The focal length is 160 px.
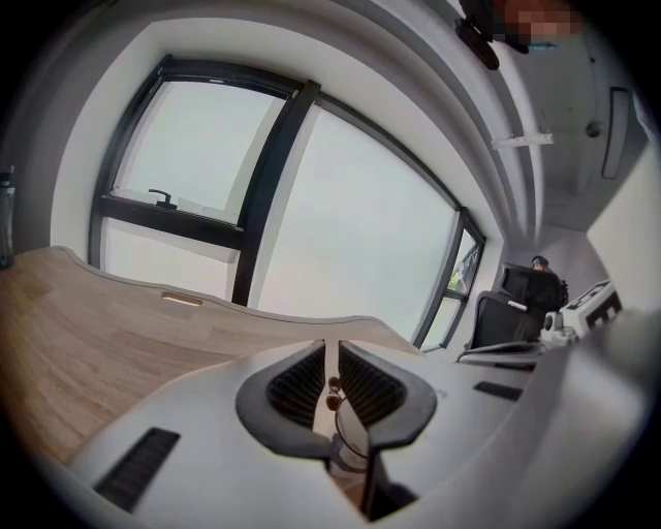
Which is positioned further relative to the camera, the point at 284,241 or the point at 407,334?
the point at 407,334

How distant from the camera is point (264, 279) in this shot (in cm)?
78.8

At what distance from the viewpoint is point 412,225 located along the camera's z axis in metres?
1.108

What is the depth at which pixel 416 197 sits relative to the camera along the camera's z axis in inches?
42.08

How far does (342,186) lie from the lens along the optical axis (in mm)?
837

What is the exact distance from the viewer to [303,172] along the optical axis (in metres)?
0.742

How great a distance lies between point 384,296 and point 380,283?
4.82 inches

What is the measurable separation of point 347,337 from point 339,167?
2.795ft

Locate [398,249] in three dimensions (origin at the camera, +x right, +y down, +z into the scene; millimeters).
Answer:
(502, -110, 1096)

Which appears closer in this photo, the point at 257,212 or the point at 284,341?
the point at 284,341

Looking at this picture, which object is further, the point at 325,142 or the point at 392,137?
the point at 392,137

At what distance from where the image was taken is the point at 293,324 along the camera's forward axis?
1.321 feet

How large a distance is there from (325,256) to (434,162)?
3.444 feet

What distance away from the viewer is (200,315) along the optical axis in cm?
29.1

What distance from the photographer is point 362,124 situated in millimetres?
746

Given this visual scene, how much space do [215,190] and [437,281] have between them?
1881mm

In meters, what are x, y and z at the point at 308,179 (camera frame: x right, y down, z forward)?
(-0.115, -0.450, 0.760)

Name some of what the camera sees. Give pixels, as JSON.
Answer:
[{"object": "cup", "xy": [351, 449]}]
